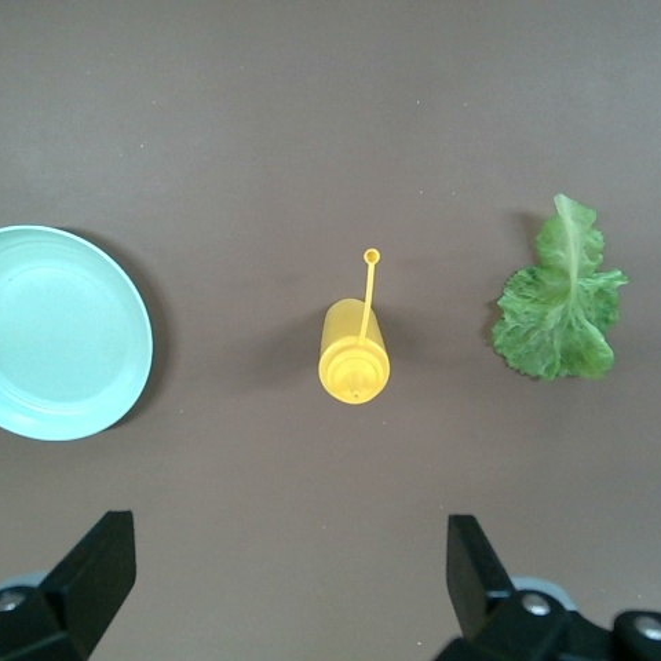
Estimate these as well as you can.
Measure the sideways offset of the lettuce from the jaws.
0.215 m right, roughly.
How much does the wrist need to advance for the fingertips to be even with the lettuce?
About 0.308 m.
